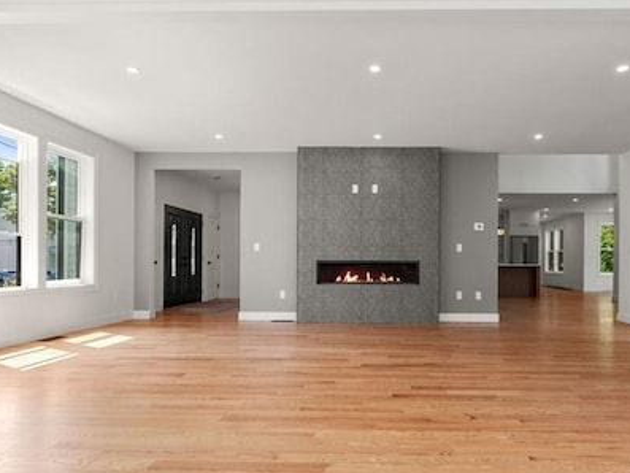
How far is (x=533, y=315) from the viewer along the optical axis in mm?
8123

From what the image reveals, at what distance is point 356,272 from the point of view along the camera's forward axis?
768cm

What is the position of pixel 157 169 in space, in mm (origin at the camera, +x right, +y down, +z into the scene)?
(-2469, -1070, 8348)

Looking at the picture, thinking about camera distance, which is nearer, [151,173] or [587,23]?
[587,23]

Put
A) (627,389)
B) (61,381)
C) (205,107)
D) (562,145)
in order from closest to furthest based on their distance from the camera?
(627,389), (61,381), (205,107), (562,145)

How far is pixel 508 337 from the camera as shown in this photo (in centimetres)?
571

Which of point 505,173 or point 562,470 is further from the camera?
point 505,173

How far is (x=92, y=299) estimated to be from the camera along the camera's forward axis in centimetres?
709

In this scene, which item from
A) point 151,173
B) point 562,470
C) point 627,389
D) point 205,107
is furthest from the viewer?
point 151,173

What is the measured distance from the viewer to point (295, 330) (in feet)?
21.3

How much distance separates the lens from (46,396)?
342 centimetres

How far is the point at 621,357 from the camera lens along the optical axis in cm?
432

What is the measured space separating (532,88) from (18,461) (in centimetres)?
488

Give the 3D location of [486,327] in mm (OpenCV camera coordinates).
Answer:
(2418, 1282, 6646)

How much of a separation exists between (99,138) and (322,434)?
20.0 ft

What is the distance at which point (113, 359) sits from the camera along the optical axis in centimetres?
469

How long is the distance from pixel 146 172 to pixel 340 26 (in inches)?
214

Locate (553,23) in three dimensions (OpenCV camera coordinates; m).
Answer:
(1.66, -1.48, 3.31)

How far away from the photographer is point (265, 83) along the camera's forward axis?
4951mm

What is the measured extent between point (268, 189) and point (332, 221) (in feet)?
4.09

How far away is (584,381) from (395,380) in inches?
56.0

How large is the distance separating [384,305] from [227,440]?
5.02m

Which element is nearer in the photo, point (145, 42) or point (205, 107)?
point (145, 42)
